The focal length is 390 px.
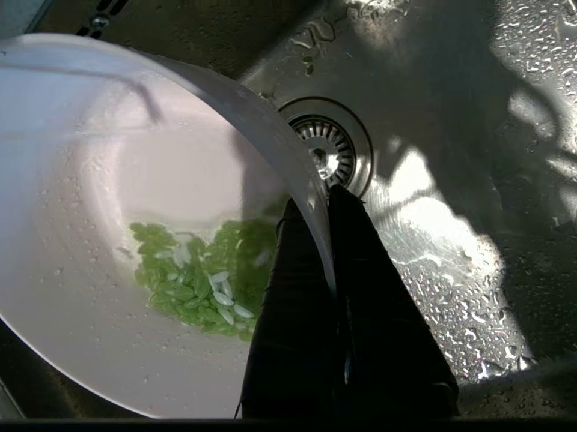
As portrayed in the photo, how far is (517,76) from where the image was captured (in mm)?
269

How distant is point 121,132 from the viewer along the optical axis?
0.502ft

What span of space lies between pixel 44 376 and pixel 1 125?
0.976ft

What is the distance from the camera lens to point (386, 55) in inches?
11.84

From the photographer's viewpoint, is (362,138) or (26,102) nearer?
(26,102)

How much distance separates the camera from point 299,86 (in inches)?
13.25

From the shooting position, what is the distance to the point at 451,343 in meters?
0.354

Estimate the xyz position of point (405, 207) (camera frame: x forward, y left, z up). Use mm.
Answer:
(333, -101, 7)

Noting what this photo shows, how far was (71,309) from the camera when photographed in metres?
0.154

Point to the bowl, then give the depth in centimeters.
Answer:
(59,210), 15.5 centimeters

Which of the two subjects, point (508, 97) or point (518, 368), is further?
point (518, 368)

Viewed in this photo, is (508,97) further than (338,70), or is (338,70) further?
(338,70)

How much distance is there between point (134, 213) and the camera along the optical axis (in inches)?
6.58

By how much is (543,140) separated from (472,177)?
0.175ft

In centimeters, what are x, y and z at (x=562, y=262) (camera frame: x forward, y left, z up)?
(29.4, -21.2, -3.6)

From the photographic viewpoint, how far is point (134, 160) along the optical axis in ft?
0.521

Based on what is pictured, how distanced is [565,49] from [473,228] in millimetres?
140

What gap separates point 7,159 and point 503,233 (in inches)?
12.64
